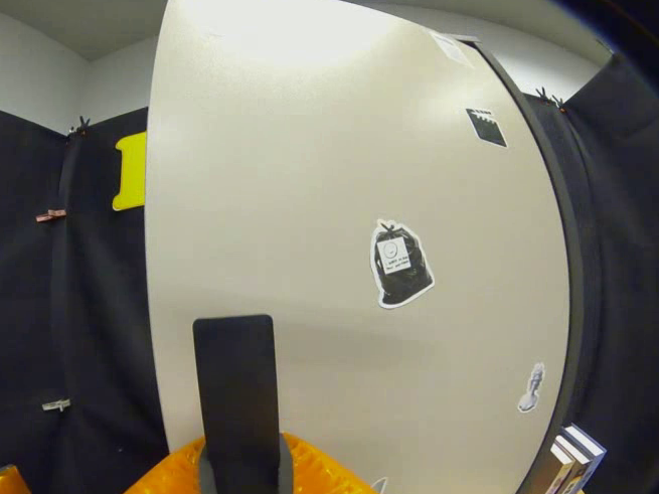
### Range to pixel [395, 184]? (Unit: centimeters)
About 17.0 cm

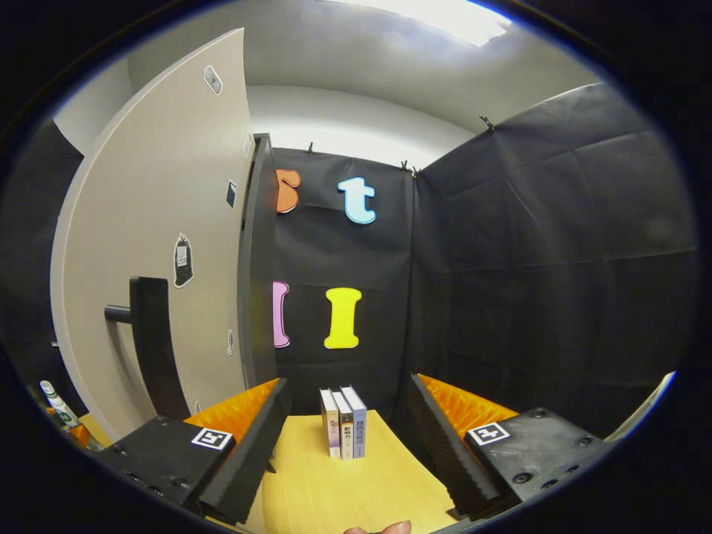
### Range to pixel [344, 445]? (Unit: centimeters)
About 46.9 cm

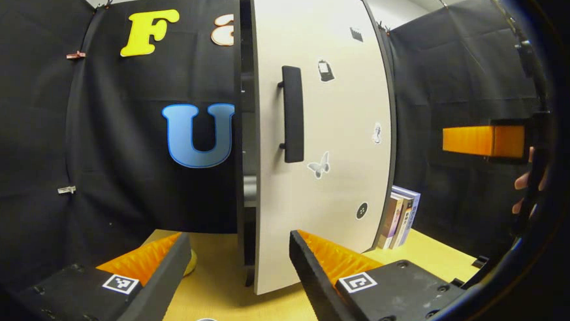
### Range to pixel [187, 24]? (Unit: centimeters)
About 71.8 cm

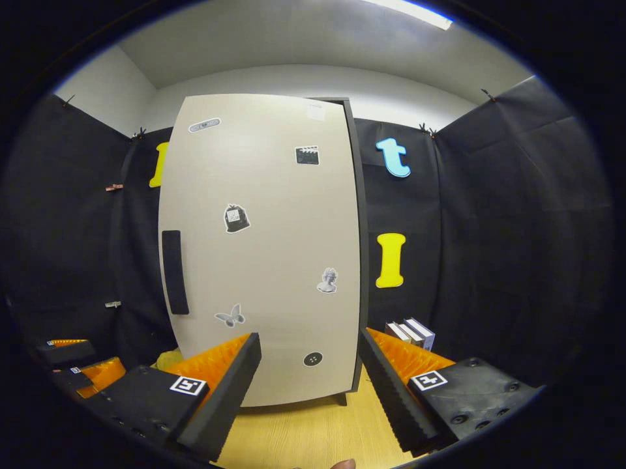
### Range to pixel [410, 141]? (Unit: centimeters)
About 104.2 cm

